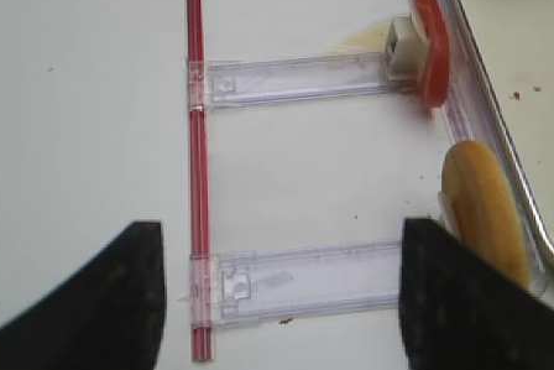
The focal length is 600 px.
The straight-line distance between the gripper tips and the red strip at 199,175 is 0.25 m.
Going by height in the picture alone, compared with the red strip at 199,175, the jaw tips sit lower.
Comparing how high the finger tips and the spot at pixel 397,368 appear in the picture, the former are higher.
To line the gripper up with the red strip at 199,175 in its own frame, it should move 0.05 m left and 0.10 m down.
